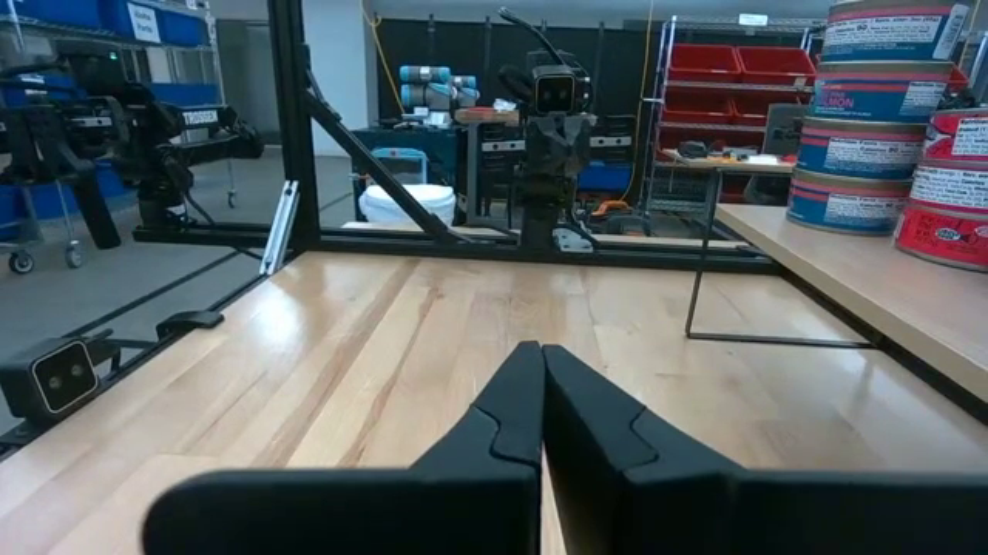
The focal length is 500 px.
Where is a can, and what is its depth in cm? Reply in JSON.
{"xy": [852, 148], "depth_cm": 37.2}
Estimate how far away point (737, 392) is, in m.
0.441
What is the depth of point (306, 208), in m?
0.764
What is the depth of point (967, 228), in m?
0.307
